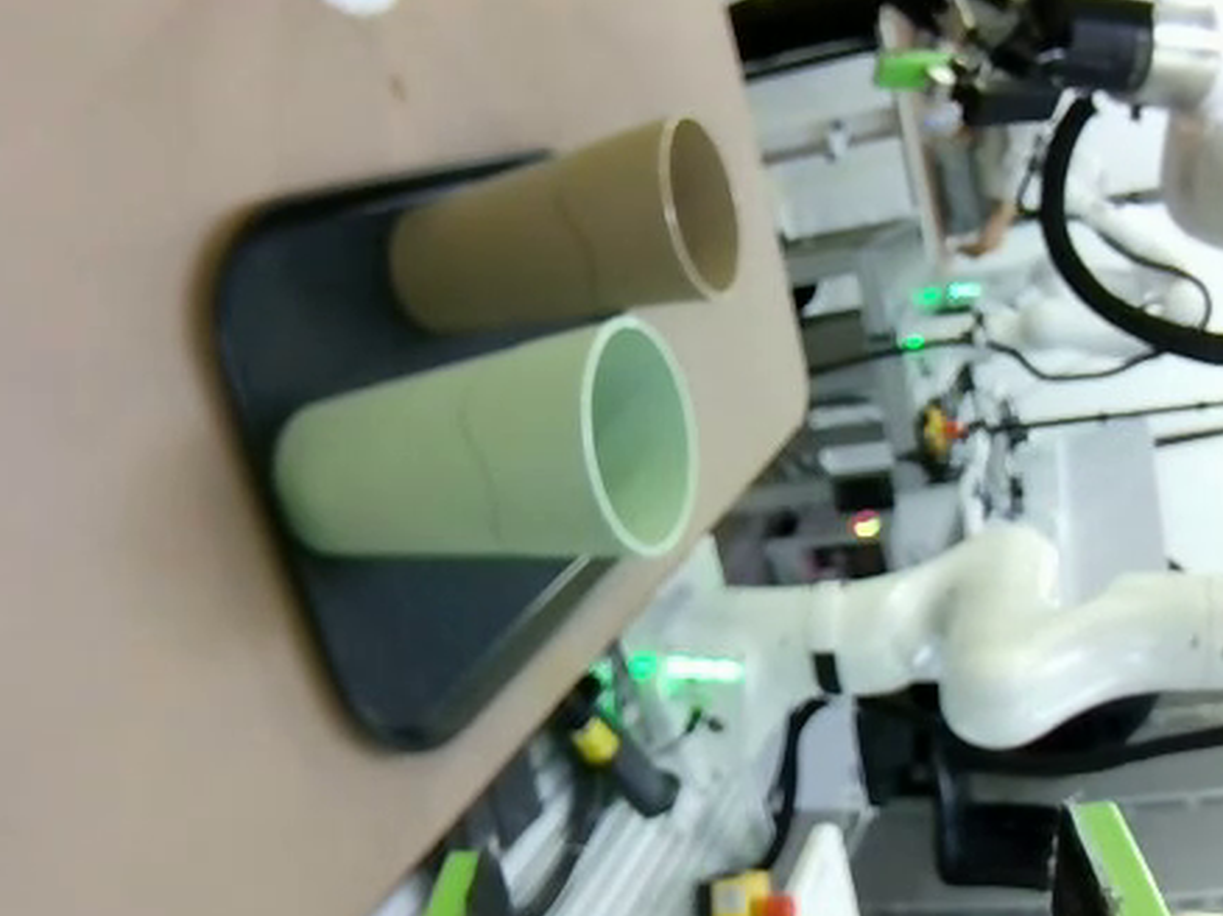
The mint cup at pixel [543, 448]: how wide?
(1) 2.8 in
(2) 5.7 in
1
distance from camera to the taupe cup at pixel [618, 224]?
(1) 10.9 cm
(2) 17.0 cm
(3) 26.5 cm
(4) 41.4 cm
4
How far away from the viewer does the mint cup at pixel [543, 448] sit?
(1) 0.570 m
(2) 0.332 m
2
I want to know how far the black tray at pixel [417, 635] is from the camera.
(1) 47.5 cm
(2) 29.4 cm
1
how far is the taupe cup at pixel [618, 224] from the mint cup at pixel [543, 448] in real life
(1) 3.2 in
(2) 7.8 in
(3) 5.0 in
3
